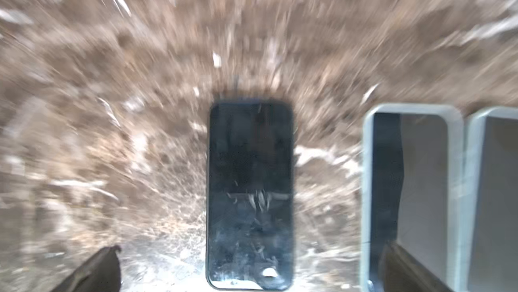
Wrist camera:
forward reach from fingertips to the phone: 0.117 m
